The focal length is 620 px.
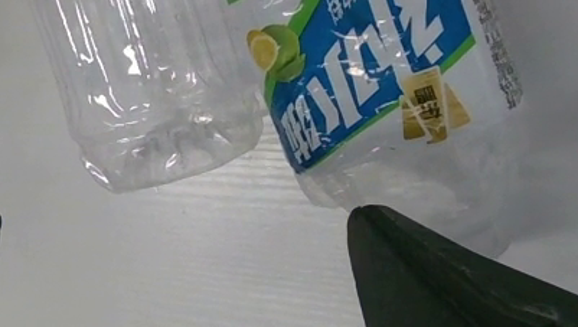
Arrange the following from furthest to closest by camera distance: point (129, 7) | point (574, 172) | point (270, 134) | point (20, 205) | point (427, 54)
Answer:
point (20, 205), point (270, 134), point (574, 172), point (129, 7), point (427, 54)

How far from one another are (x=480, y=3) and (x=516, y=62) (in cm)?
6.1

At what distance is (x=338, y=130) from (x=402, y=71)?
21 mm

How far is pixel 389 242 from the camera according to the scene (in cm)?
12.9

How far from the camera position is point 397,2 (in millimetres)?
147

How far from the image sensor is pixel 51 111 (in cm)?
25.9

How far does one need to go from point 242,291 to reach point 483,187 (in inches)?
4.97

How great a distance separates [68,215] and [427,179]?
175 millimetres

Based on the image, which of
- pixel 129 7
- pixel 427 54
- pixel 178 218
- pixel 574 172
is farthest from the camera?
pixel 178 218

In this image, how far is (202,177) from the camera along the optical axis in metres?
0.250

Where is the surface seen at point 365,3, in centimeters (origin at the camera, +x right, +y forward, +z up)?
(1.7, 14.9, 3.8)

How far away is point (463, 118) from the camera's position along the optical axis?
155mm

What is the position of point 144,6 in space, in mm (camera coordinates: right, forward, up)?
(-44, 185, 48)

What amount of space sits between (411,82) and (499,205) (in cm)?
4.4

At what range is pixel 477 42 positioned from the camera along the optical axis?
0.153 meters

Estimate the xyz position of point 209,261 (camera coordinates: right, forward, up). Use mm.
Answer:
(-34, 261, -41)

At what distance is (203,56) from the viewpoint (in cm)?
18.9

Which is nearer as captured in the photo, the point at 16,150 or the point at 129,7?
the point at 129,7

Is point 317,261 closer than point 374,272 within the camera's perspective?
No

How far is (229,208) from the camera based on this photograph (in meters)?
0.251

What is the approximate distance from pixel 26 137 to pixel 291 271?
0.131 metres

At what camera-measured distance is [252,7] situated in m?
0.157

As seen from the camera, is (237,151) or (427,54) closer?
(427,54)
